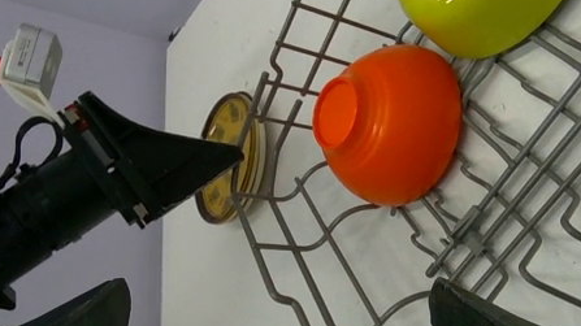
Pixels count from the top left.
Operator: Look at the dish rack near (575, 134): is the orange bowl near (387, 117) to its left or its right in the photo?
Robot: left
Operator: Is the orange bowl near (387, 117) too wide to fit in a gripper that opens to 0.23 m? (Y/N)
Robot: N
